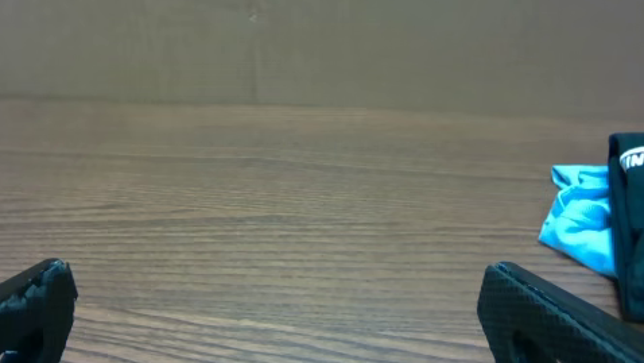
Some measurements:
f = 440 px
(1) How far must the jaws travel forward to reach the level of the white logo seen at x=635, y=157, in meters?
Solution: 0.239 m
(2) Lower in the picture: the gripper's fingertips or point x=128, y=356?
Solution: point x=128, y=356
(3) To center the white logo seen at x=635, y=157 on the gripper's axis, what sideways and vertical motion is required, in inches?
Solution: right by 11.4 in / down by 3.9 in
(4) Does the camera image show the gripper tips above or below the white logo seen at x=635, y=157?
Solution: below
